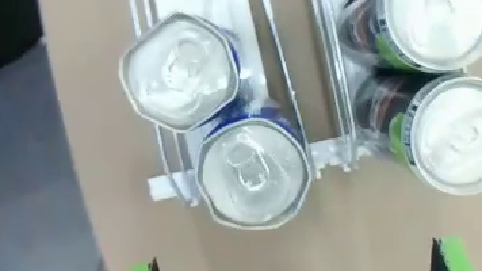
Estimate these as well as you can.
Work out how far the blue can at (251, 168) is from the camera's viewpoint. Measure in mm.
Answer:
213
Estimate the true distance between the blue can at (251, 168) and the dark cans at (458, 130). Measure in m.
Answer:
0.095
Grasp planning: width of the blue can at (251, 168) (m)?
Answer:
0.048
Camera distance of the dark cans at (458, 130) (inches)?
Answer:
8.3
